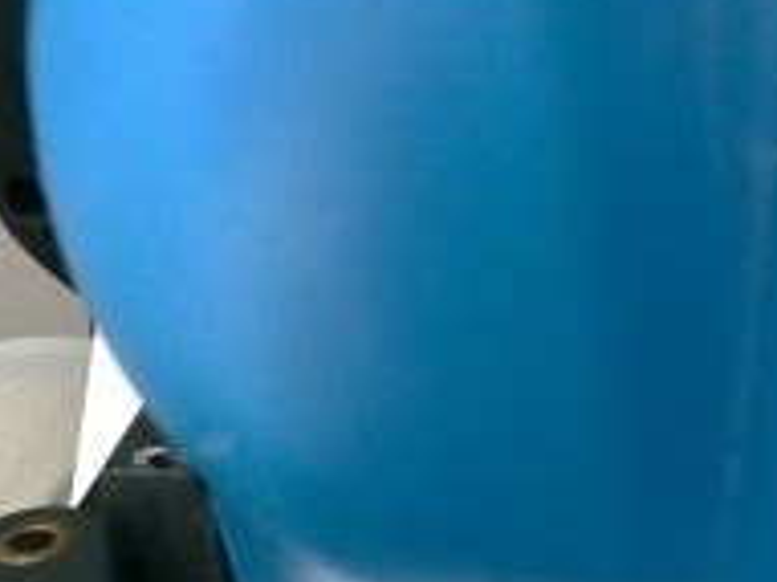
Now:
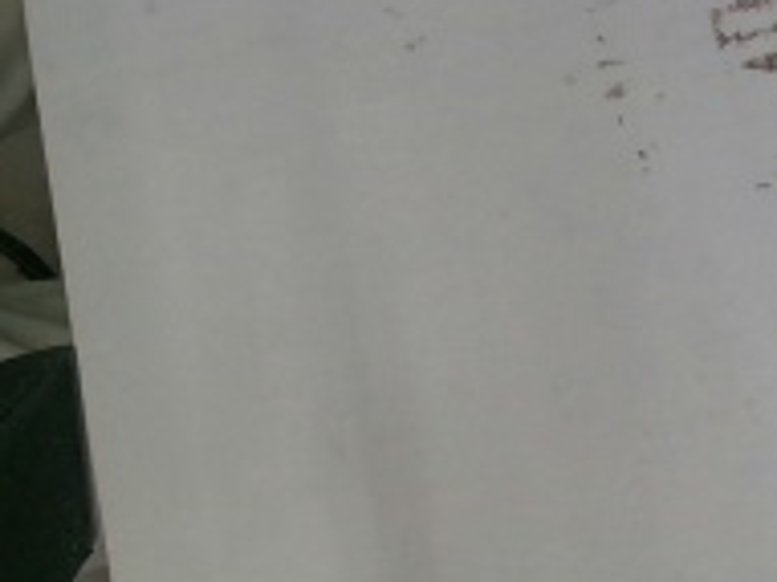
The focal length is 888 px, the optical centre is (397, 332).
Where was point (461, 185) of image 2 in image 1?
out of view
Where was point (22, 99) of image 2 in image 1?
out of view
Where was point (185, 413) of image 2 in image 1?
out of view
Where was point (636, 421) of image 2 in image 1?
out of view
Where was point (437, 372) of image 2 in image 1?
out of view
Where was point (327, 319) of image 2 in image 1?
out of view
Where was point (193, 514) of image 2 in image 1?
out of view
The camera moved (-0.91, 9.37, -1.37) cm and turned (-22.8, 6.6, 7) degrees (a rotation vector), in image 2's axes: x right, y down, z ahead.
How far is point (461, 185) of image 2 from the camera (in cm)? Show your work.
Match in image 1: out of view, so can't triangulate
Depth by eye ≈ 28.3 cm
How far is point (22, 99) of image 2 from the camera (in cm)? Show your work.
Match in image 1: out of view, so can't triangulate
Depth by eye ≈ 45.8 cm
